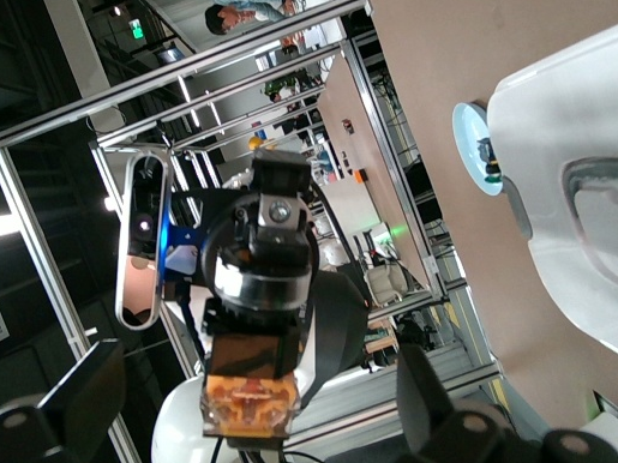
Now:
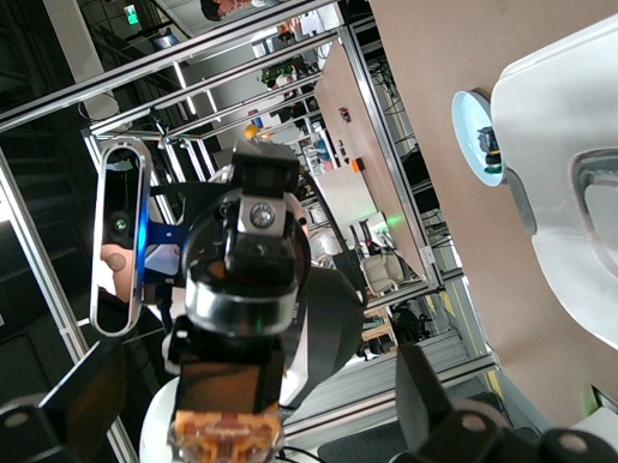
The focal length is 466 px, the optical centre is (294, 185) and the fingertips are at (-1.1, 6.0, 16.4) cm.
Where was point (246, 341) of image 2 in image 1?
[267, 315]
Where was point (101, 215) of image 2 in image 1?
[127, 217]
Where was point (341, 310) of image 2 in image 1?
[347, 311]
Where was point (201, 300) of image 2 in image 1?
[229, 281]
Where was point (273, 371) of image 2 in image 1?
[290, 343]
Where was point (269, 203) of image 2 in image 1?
[285, 200]
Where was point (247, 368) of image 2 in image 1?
[268, 339]
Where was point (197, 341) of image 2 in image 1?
[225, 317]
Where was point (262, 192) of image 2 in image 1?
[278, 192]
